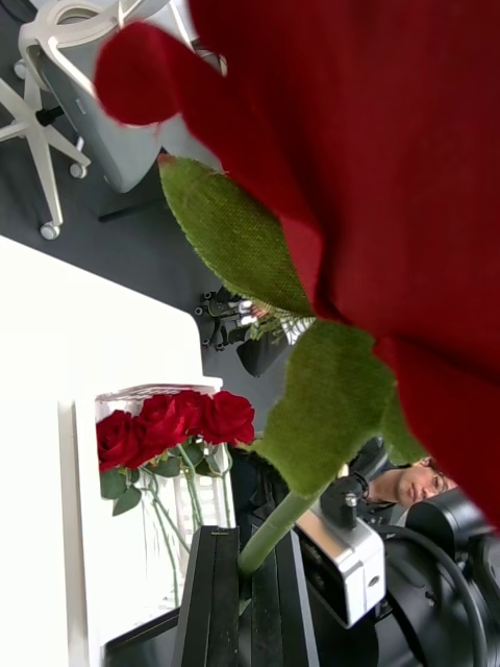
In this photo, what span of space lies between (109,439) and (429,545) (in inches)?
17.07

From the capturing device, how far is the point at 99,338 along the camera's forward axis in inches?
25.68

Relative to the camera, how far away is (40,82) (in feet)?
3.84

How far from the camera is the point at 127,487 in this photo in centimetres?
60.9

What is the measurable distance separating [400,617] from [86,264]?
5.884 ft

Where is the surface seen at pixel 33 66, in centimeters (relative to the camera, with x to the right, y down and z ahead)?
(-58.9, -73.9, 111.3)

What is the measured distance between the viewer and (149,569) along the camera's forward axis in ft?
2.11

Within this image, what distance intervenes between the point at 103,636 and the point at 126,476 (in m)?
0.19

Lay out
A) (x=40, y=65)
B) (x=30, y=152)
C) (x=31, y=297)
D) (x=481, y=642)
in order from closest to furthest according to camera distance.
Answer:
(x=481, y=642) < (x=31, y=297) < (x=40, y=65) < (x=30, y=152)

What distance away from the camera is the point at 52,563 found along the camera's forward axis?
49.0 centimetres

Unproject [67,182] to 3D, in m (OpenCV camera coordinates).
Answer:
(-0.772, -0.647, 1.738)

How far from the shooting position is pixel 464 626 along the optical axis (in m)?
0.20

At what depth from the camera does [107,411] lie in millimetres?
607

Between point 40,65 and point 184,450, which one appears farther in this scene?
point 40,65

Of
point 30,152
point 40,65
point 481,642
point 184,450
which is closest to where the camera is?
point 481,642

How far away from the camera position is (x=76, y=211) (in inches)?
69.33

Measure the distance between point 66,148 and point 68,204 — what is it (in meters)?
0.22

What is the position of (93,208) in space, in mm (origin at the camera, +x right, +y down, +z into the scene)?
(-711, -576, 1876)

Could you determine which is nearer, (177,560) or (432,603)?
(432,603)

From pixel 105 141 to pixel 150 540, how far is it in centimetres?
110.3

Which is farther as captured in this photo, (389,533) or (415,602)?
(389,533)

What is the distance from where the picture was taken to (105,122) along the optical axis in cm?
122.6

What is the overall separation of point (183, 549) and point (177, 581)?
0.171ft
